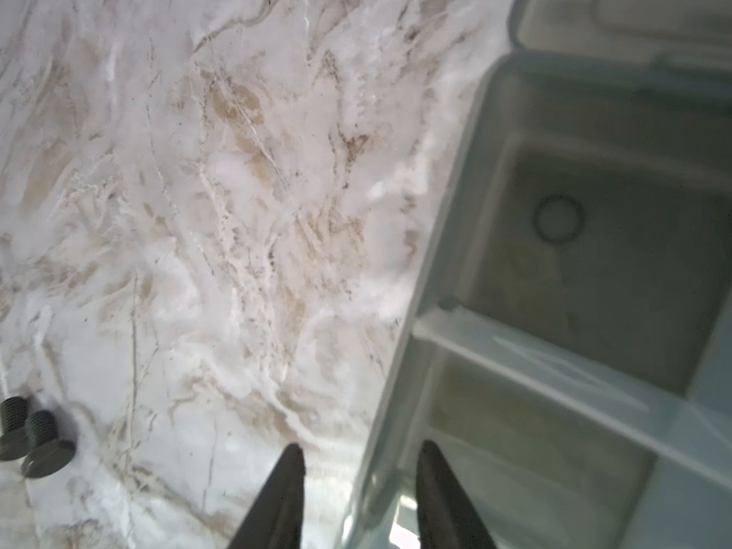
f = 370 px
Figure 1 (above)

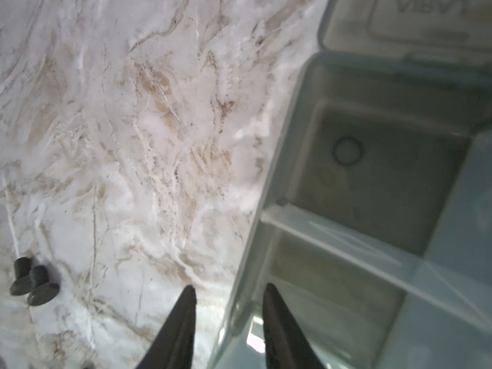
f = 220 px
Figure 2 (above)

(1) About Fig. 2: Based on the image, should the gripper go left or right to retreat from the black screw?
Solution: Right
